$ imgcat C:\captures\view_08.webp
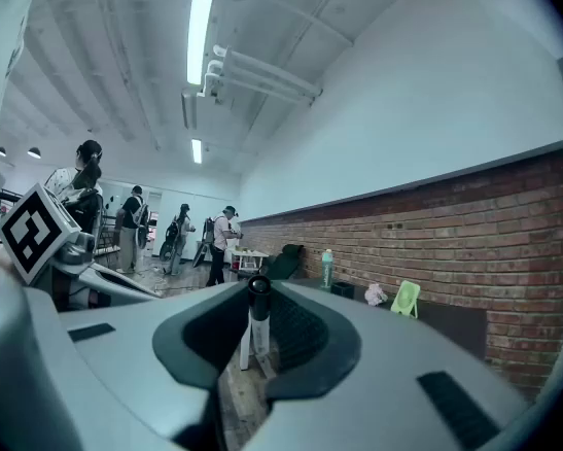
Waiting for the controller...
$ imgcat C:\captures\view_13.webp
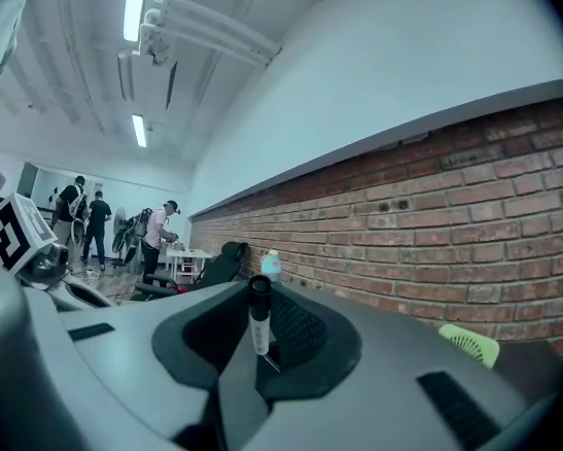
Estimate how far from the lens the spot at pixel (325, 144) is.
2.0ft
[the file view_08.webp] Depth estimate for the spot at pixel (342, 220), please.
4.6ft
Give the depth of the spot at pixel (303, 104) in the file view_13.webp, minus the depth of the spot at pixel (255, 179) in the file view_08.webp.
-9.5ft
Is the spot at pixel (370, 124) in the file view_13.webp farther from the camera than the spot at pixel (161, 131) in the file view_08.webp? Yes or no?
no
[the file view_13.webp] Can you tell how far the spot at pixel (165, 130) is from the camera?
8.3ft
